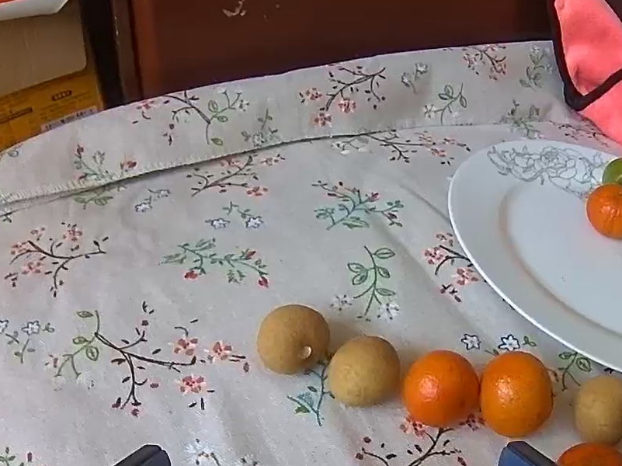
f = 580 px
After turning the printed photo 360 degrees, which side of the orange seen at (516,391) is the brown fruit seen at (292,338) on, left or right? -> Left
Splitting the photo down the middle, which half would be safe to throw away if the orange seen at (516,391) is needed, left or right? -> Left
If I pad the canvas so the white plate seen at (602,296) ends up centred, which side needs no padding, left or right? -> Left
